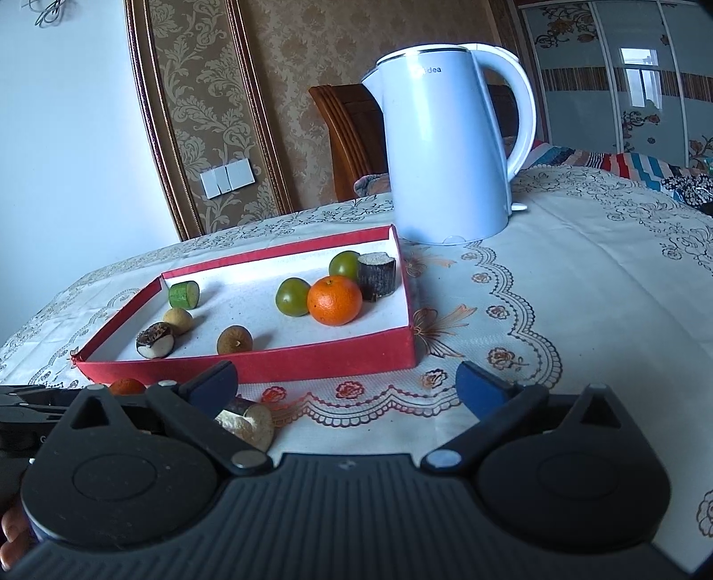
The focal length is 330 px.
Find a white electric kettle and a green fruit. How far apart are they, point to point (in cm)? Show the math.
White electric kettle: pixel (451, 174), depth ≈ 34.0 cm
Green fruit: pixel (290, 299), depth ≈ 27.7 cm
Offset across the image ≈ 21.0 cm
Depth offset = 34.0 − 27.7 = 6.3 cm
Distance = √(offset across the image² + depth offset²) = √(21.0² + 6.3²) = 21.9 cm
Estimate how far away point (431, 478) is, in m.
0.051
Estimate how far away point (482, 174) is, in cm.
33.9
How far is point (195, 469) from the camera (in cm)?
5.0
